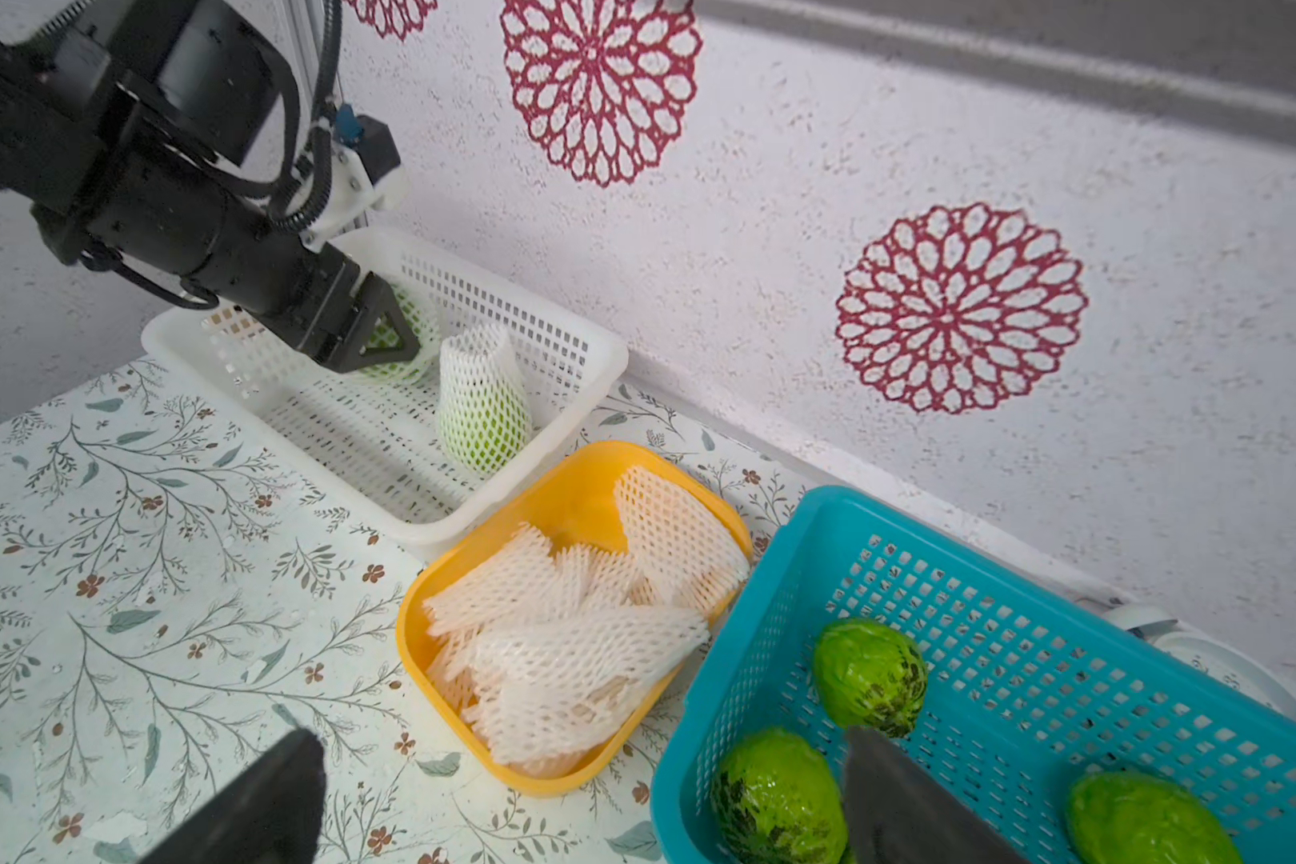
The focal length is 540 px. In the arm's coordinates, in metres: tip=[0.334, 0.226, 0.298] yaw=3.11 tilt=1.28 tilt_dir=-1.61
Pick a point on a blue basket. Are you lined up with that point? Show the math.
Blue basket: at (1026, 594)
Where the gripper would land if lowered vertically: below the picture
Gap right in the picture ≈ 0.282 m
Gap up in the picture ≈ 0.158 m
Picture right, in the arm's axes = (cos(yaw), sin(yaw)) = (cos(3.11), sin(3.11)) = (-1.000, 0.032)
Picture up, in the arm's axes = (-sin(yaw), cos(yaw)) = (-0.032, -1.000)
Move = gap right * picture right + gap up * picture up = 0.282 * (-1.000, 0.032) + 0.158 * (-0.032, -1.000) = (-0.287, -0.149) m
Goal = tip + move = (0.334, 0.226) + (-0.287, -0.149) = (0.047, 0.077) m
Length of the move = sqrt((-0.287)^2 + (-0.149)^2) = 0.323 m
Lined up (within 0.02 m)? 0.323 >= 0.02, so no
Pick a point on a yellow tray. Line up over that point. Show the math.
Yellow tray: at (570, 496)
Where the gripper would land if lowered vertically: below the picture
Gap right in the picture ≈ -0.005 m
Gap up in the picture ≈ 0.280 m
Picture right, in the arm's axes = (cos(yaw), sin(yaw)) = (cos(3.11), sin(3.11)) = (-1.000, 0.032)
Picture up, in the arm's axes = (-sin(yaw), cos(yaw)) = (-0.032, -1.000)
Move = gap right * picture right + gap up * picture up = -0.005 * (-1.000, 0.032) + 0.280 * (-0.032, -1.000) = (-0.004, -0.280) m
Goal = tip + move = (0.334, 0.226) + (-0.004, -0.280) = (0.330, -0.054) m
Length of the move = sqrt((-0.004)^2 + (-0.280)^2) = 0.280 m
Already lined up (within 0.02 m)? 0.280 >= 0.02, so no
